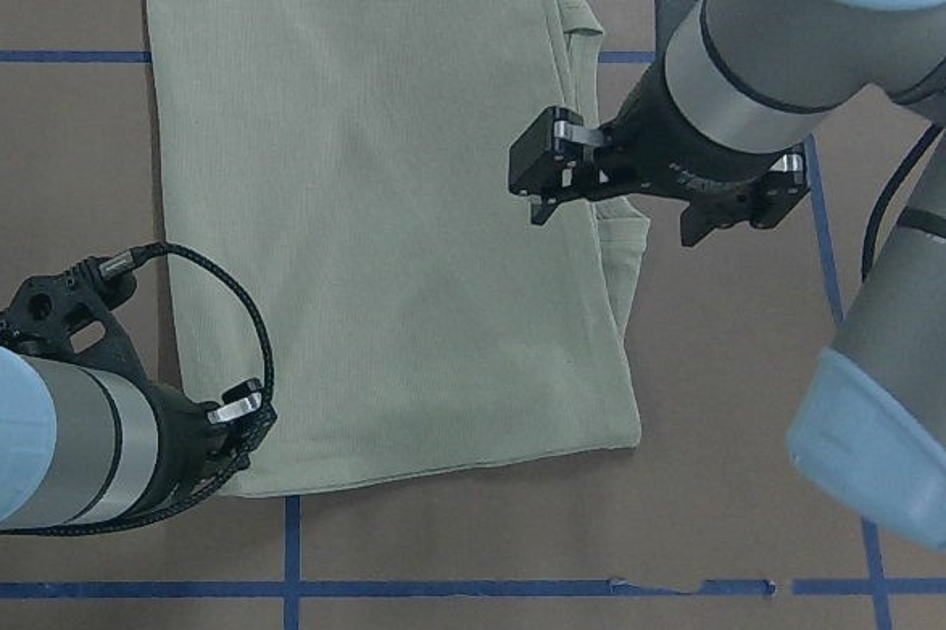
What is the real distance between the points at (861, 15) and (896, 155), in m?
0.537
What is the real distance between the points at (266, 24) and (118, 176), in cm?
16.8
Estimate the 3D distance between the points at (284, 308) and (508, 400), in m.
0.171
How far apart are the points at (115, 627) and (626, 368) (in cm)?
39.3
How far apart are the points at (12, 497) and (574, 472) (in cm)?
46.1
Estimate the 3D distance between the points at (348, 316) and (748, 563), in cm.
31.9
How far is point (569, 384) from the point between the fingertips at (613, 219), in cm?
16.3
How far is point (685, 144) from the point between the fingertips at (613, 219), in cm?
16.3
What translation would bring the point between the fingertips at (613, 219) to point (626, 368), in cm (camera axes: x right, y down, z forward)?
4.1, 10.9, 12.5
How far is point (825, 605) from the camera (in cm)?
75.9
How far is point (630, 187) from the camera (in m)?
0.591
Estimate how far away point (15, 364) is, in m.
0.460
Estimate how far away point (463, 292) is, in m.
0.824
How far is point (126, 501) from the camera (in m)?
0.541
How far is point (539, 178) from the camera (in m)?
0.608
